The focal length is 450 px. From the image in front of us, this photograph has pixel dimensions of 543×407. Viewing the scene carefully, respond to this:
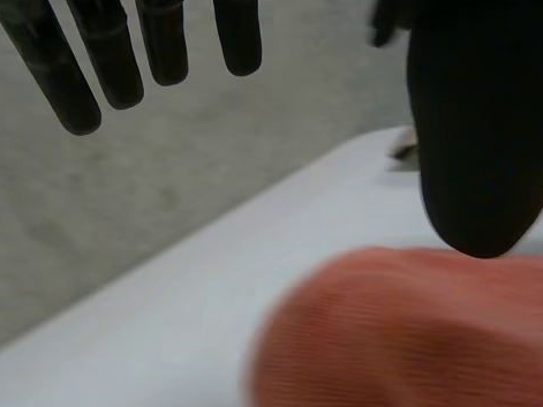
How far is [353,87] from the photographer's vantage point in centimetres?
94.1

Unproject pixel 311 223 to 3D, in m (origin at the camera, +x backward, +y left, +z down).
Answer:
(-0.533, -0.046, 0.023)

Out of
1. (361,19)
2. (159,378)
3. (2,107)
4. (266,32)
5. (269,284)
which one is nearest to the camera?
(159,378)

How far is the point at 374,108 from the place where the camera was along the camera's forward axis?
38.54 inches

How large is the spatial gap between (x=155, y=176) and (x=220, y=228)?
0.126 m

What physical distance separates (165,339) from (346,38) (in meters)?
0.748

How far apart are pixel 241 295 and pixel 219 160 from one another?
36.0cm

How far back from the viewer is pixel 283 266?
1.455 ft

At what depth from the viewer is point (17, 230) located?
0.550 metres

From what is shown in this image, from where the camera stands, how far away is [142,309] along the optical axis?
47.9 cm

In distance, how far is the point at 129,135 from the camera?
644mm

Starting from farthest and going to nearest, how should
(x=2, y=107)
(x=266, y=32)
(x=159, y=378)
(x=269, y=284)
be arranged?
(x=266, y=32)
(x=2, y=107)
(x=269, y=284)
(x=159, y=378)

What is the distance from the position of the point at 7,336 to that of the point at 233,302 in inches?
13.03

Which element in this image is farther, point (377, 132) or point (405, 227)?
point (377, 132)

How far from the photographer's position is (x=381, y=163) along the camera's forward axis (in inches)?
26.04

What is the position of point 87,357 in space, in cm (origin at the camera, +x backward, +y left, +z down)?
(-41.5, 17.4, 14.6)

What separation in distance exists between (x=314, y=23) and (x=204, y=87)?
0.950 feet

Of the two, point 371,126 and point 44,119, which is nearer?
point 44,119

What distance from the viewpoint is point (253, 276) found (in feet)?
1.477

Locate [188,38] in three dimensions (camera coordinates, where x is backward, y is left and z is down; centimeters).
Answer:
(-70.6, 13.2, -26.2)

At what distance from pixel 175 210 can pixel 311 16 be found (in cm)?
47.0

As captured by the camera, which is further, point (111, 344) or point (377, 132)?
point (377, 132)

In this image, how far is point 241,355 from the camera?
324mm
